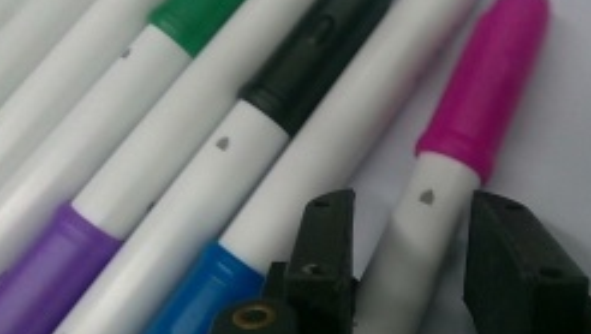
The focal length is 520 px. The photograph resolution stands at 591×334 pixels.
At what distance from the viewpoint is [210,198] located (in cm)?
11.8

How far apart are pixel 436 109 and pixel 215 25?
5.8 centimetres

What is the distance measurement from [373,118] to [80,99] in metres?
0.07

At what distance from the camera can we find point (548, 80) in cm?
12.0

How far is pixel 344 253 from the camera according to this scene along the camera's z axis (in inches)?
2.96

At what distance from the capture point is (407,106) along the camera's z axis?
126mm

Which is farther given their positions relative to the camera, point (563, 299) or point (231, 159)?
point (231, 159)

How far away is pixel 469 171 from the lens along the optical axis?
110mm

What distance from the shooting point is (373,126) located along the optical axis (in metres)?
0.12

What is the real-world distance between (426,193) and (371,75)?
0.03m

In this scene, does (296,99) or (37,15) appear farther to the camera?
(37,15)

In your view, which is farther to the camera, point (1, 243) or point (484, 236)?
point (1, 243)

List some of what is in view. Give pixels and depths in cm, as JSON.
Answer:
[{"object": "pink marker", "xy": [450, 147], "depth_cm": 11.0}]

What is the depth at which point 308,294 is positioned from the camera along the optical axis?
2.73 inches

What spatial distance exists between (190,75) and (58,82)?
34 mm

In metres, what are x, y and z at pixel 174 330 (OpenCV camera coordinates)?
(-0.024, 0.034, 0.109)

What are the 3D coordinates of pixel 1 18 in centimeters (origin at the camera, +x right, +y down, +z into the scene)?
(-7.5, -3.8, 14.7)

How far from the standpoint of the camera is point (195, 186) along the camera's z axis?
0.389 feet
